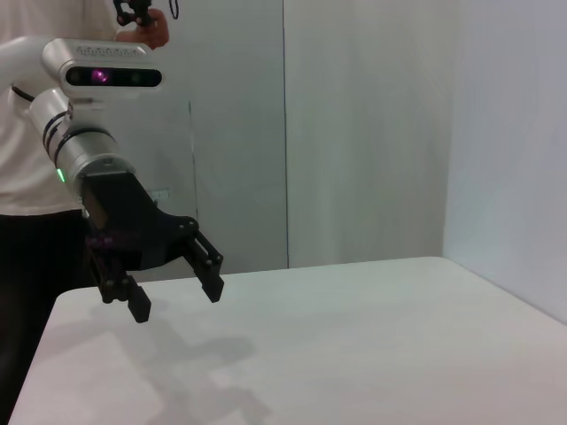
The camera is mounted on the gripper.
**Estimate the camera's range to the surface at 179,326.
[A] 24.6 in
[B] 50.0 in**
[A]

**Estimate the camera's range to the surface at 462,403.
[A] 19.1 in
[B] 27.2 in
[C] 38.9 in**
[A]

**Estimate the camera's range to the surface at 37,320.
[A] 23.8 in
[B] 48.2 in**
[B]

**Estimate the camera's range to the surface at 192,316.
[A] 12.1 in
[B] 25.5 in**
[B]

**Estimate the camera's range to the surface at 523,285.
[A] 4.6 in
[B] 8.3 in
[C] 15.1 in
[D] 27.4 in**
[D]

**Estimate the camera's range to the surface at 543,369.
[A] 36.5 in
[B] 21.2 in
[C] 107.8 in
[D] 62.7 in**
[B]

